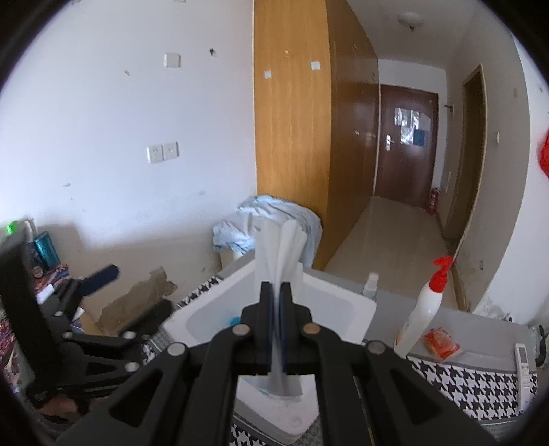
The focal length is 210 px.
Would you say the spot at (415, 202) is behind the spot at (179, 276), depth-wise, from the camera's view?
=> yes
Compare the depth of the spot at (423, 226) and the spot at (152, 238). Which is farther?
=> the spot at (423, 226)
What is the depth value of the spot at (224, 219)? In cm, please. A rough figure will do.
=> 140 centimetres
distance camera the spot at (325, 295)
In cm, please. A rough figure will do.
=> 24 centimetres
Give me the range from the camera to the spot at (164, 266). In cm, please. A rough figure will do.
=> 111 centimetres
